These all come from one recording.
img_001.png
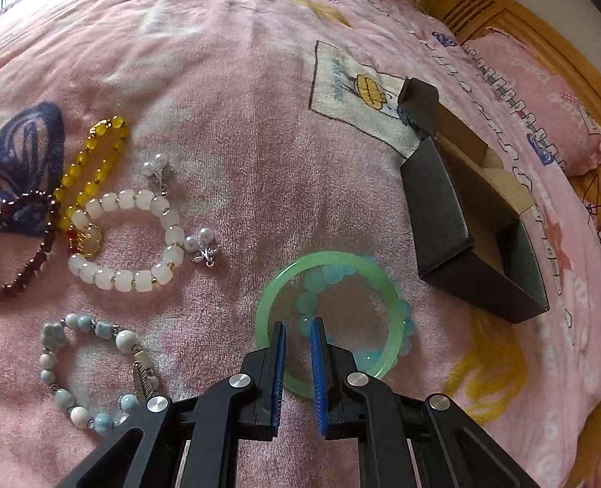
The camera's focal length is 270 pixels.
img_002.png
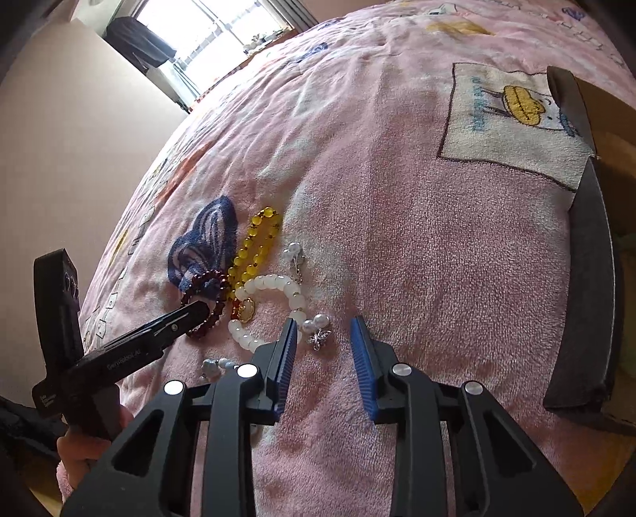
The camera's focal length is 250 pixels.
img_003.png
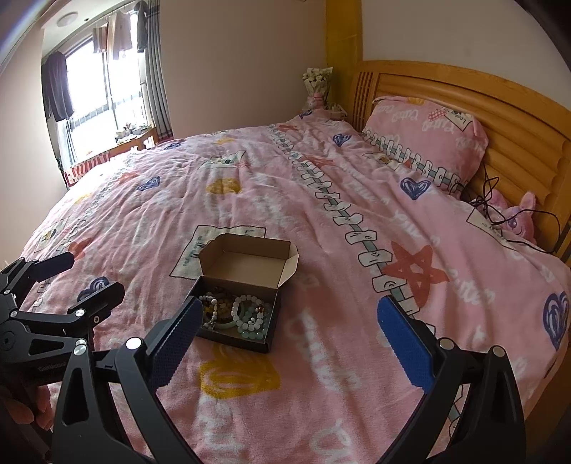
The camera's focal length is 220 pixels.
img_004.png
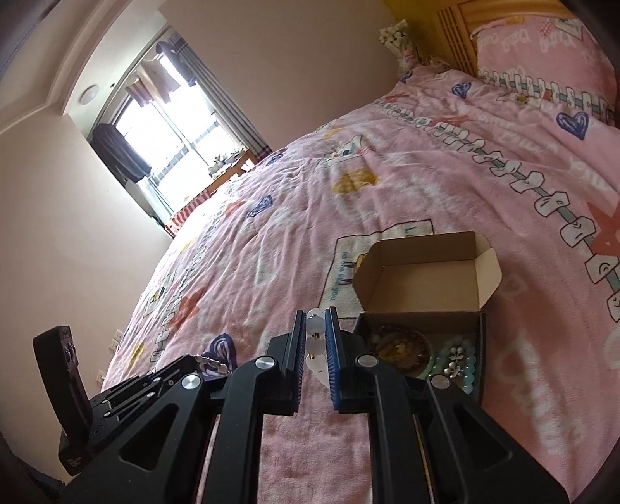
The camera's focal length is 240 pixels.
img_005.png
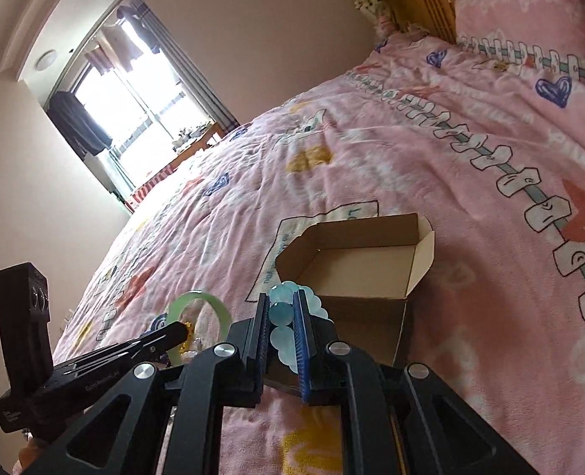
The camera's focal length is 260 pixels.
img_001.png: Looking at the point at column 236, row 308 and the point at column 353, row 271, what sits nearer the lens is the point at column 236, row 308.
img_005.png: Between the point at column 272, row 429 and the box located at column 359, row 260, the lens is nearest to the point at column 272, row 429.
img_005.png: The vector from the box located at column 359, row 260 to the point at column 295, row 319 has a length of 225 millimetres.
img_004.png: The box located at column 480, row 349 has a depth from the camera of 173 millimetres.
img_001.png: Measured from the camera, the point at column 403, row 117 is 233 millimetres away.
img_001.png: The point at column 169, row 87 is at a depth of 145 millimetres.
